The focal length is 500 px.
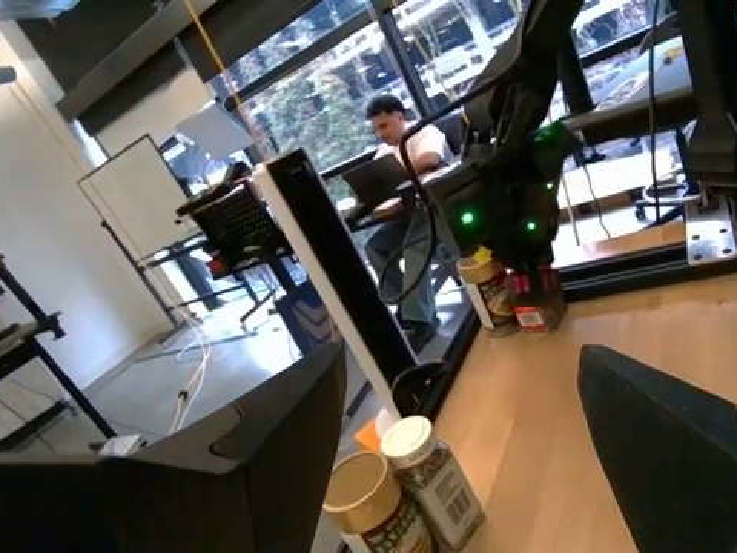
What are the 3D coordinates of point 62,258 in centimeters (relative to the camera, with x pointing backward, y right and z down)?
(-402.3, -237.7, -13.6)

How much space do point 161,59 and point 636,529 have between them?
13.775 feet

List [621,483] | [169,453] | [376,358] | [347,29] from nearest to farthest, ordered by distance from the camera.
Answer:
[169,453], [621,483], [376,358], [347,29]

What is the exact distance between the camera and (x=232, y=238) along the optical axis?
2559 mm

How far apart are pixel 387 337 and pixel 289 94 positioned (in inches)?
96.31

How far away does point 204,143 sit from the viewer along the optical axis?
332.6 centimetres

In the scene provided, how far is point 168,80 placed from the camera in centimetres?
372.3

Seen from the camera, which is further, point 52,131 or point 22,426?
point 52,131

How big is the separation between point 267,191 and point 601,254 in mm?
898

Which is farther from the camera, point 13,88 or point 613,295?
point 13,88

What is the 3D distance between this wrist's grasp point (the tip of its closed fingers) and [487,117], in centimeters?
36.8

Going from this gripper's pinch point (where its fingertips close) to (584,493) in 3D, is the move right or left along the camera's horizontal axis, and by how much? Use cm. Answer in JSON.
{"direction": "right", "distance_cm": 15.9}

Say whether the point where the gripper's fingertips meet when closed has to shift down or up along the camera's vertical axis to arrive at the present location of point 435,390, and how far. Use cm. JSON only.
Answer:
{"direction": "down", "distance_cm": 11.9}

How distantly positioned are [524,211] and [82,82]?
4.436m

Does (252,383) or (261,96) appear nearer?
(252,383)

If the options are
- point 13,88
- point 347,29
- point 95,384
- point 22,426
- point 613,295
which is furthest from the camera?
point 95,384

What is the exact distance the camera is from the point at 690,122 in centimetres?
80.7

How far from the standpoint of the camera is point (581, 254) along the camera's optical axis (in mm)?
753

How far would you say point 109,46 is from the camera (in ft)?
12.256

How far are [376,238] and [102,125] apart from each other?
8.853 ft

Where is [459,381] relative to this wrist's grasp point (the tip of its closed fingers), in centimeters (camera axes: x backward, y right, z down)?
(-51.0, 9.8, 11.2)

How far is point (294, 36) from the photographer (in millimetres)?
3243

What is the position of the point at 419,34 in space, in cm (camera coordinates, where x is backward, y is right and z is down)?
(-297.2, 31.3, -145.2)

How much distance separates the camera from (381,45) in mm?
3098

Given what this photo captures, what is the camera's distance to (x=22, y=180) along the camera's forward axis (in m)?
3.865

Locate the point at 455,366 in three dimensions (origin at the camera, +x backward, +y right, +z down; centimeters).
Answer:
(-63.6, 11.3, 11.6)

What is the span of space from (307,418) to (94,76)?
4.599 metres
